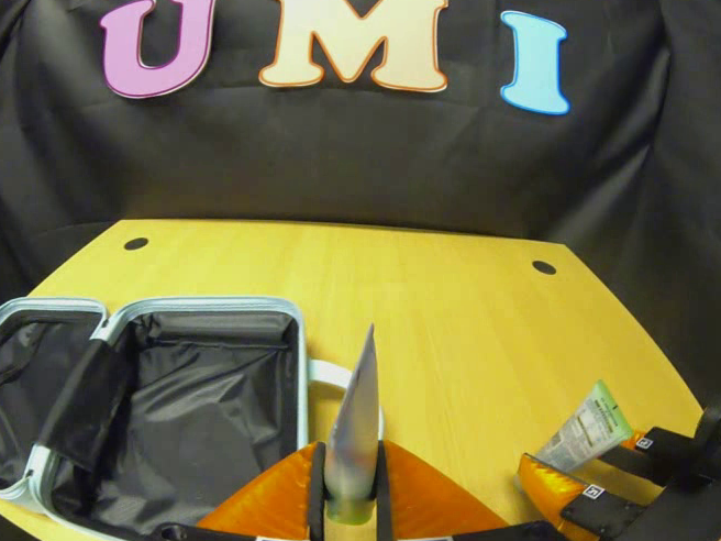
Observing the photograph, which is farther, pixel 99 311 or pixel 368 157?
pixel 368 157

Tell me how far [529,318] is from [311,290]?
34.2cm

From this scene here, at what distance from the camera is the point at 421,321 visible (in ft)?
1.57

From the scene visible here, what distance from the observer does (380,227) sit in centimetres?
76.0

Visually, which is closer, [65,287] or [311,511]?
[311,511]

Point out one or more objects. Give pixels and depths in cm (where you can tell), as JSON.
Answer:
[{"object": "silvery tube", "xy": [355, 422]}, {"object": "opened suitcase", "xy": [124, 412], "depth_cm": 27.7}]

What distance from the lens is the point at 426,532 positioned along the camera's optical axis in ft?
0.22

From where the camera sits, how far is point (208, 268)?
1.858 feet

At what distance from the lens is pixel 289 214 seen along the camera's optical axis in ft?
2.39

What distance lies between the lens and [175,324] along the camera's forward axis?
359 mm

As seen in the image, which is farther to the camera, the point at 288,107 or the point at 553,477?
the point at 288,107

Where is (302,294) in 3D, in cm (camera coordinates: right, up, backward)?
(-8.6, -3.9, -51.8)

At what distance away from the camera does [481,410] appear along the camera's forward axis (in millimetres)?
340

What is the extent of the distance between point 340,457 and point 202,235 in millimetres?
681

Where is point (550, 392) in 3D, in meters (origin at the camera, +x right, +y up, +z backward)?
(0.236, -0.165, -0.364)

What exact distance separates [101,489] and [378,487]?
0.30m

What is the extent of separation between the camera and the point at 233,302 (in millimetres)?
365

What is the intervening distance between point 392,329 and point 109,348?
1.152ft
